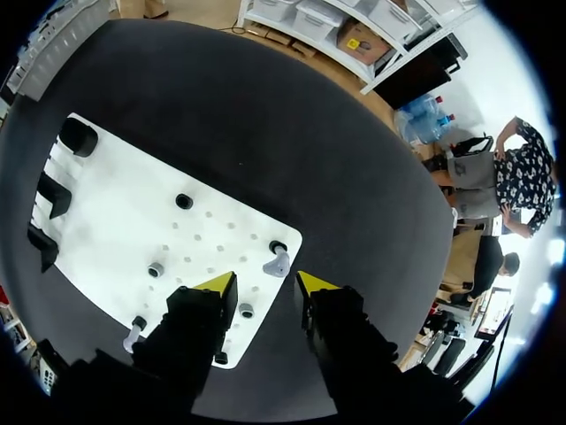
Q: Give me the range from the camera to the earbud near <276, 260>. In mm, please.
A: Roughly 118 mm
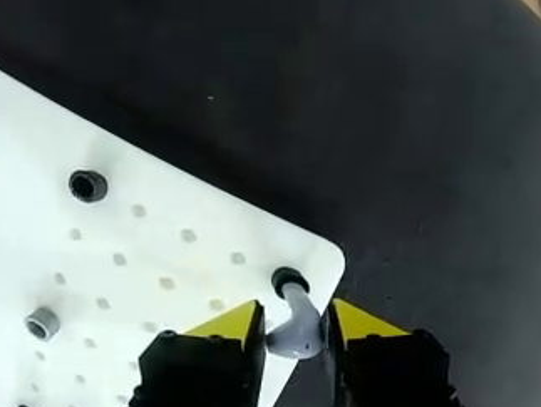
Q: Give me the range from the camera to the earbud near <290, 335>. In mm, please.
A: Roughly 96 mm
